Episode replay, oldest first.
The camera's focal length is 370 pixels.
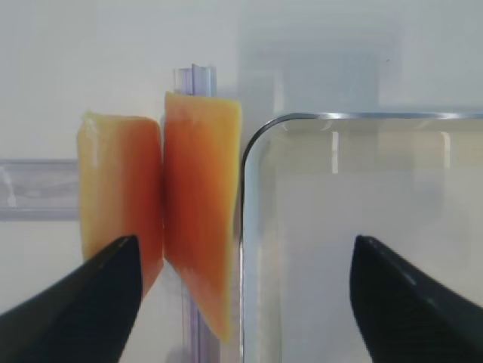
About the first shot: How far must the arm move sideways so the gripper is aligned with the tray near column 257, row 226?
Right by 0.8 centimetres.
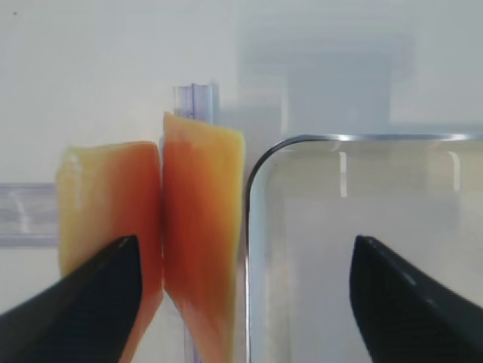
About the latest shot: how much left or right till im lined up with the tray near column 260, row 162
Right by 0.9 centimetres.
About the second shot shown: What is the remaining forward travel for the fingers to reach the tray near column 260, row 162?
7.6 centimetres.
